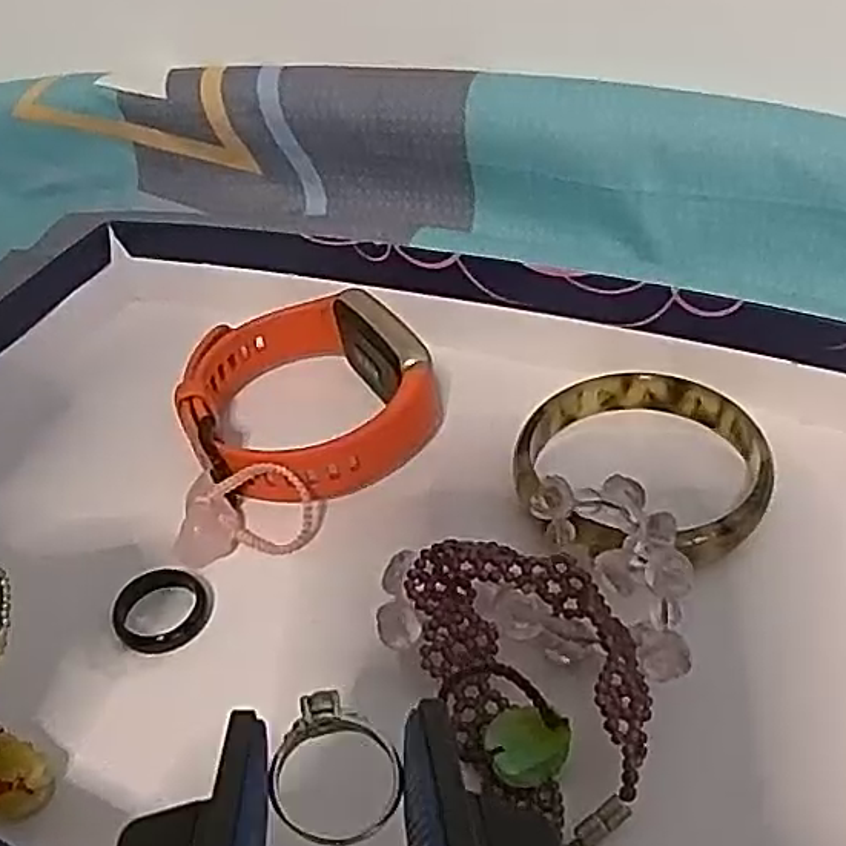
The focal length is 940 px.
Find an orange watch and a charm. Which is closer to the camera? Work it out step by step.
Orange watch: pixel (387, 355), depth ≈ 23.2 cm
Charm: pixel (13, 777), depth ≈ 17.1 cm
Comparison: 17.1 < 23.2
Answer: charm
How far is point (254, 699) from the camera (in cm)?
19.0
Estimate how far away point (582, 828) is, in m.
0.152
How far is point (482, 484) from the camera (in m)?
0.222
